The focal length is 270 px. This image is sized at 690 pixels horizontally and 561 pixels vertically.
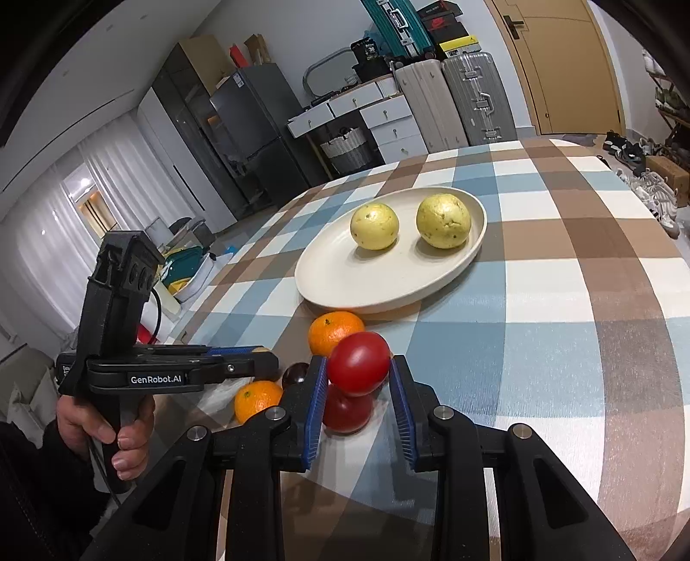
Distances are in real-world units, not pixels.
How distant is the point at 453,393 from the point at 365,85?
6.763ft

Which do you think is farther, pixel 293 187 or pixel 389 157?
pixel 293 187

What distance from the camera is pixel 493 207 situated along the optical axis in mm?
254

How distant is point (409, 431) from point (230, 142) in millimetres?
3196

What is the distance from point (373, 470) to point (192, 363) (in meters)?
0.123

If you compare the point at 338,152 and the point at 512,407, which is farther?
the point at 338,152

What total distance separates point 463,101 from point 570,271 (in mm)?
1784

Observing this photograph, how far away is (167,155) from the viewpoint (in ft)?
8.544

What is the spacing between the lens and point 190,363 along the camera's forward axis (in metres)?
0.135

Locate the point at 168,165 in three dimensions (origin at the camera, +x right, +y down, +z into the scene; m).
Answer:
(-2.737, -1.920, 2.737)

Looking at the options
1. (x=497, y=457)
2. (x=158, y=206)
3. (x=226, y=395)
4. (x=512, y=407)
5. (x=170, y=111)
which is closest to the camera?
(x=497, y=457)

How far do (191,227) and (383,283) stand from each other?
2.079 m

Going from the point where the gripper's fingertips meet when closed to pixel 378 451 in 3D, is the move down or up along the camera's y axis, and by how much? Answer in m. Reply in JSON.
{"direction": "down", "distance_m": 0.050}

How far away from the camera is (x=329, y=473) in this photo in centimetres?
13.1

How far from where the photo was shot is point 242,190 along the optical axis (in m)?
2.863

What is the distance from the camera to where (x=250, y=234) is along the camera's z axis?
8.946 ft

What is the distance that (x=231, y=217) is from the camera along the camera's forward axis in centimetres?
325.2

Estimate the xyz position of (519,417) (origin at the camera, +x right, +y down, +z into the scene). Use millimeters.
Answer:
(85, 62, 110)

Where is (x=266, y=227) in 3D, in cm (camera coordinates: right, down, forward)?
(-21.2, -16.6, 57.6)

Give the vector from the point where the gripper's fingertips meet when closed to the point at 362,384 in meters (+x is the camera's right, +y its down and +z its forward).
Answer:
(0.001, 0.000, -0.019)

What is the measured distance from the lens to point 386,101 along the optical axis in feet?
4.889

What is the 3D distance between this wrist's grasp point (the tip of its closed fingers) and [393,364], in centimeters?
2.6

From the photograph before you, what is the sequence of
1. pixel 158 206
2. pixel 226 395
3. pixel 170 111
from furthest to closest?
pixel 158 206
pixel 170 111
pixel 226 395

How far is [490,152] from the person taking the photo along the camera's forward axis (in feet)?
1.235

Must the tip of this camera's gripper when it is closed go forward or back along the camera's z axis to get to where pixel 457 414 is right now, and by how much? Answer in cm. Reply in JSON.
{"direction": "back", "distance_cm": 5.5}

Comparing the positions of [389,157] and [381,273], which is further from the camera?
[389,157]

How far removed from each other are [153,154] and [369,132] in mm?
3239
